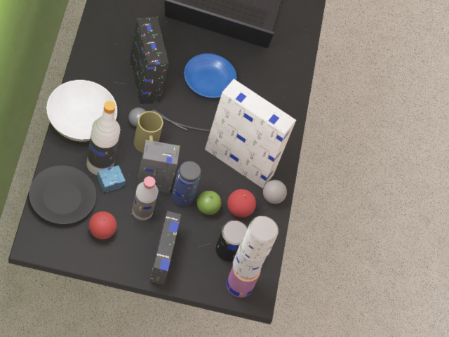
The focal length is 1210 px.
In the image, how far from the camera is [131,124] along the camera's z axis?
11.342 feet

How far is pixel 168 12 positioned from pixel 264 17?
0.314 m

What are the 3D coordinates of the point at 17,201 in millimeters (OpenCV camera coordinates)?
(-712, 112, 4175)

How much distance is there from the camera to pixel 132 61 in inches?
140.09

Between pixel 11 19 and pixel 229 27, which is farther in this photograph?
pixel 229 27

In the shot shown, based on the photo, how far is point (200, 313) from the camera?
408.1cm

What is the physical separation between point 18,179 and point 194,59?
0.952 metres

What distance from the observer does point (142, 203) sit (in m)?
3.252

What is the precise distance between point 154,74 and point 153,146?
241mm

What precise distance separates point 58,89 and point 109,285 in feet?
1.931

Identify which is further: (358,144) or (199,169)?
(358,144)

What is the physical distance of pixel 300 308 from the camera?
13.629 ft

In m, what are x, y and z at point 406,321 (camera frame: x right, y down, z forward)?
(0.630, 0.531, 4.198)

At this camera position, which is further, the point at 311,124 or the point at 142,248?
the point at 311,124

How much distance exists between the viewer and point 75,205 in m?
3.313

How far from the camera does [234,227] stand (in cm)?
324.2

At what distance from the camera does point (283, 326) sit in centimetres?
411.0

